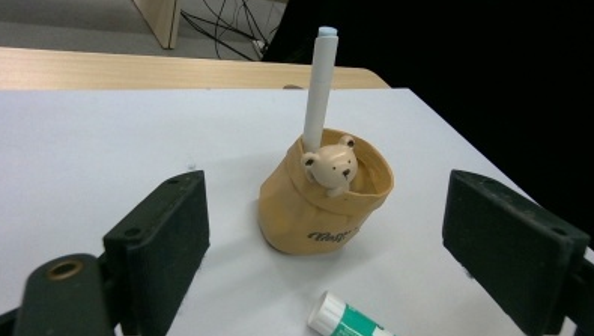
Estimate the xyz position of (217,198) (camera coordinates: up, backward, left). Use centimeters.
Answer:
(-2.4, -26.7, 6.5)

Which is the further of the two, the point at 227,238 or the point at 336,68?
the point at 336,68

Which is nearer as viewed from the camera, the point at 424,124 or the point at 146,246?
the point at 146,246

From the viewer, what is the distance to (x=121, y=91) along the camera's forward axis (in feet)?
1.02

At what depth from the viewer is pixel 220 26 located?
6.538 feet

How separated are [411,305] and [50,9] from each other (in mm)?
1980

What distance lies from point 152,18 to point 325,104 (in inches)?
72.26

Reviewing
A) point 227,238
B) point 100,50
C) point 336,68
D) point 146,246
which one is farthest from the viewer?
point 100,50

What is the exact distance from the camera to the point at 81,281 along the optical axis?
0.191 feet

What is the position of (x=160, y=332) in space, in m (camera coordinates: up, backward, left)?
(-0.035, -0.071, 0.030)

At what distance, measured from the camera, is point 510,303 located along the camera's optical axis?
0.244ft

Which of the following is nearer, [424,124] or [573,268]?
[573,268]

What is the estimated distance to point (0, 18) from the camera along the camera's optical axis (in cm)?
136.2

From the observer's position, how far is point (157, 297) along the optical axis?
6.8cm

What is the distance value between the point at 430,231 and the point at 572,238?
0.963 feet

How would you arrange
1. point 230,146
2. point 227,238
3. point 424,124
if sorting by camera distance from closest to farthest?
point 227,238, point 230,146, point 424,124

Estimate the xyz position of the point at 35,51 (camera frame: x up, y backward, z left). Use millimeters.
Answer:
(119, -335, 269)

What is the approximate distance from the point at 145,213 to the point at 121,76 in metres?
0.35

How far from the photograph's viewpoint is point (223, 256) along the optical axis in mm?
231

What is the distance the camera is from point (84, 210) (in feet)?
0.71

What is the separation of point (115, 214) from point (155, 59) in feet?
0.83

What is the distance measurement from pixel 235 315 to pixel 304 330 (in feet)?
0.15

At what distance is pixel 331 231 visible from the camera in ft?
0.75
